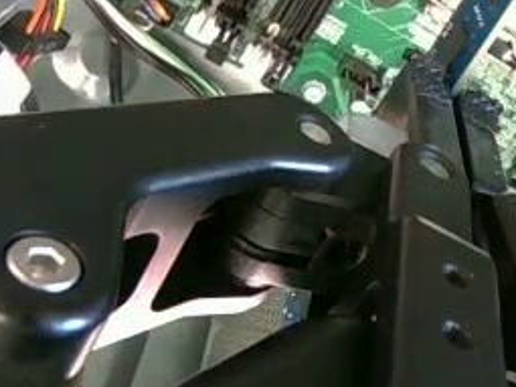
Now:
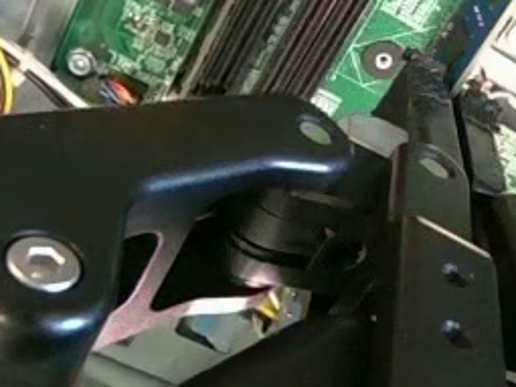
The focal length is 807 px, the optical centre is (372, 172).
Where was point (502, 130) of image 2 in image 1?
[486, 57]
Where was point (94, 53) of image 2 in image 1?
out of view
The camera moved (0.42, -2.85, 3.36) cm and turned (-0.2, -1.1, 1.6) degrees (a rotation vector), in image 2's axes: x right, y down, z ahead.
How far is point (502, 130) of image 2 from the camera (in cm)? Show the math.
Same point in image 1: (486, 57)
Lens distortion: small
With the camera's turn undone = (486, 57) rotated by (0.2, 1.1, -1.6) degrees = (499, 50)
Shift in y = 50 − 130 = -80 px
Pixels from centre = 50 − 172 = -122 px
Depth = (focal length × move down − pixels from centre × move ahead) / shift = (807 × (-2.85) − (-122) × 3.36) / (-80) = (-2299.95 − (-409.92)) / (-80) = -1890.03 / (-80) = 23.6 cm
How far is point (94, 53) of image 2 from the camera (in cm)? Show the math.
Same point in image 1: out of view, so can't triangulate
Estimated depth ≈ 22.5 cm
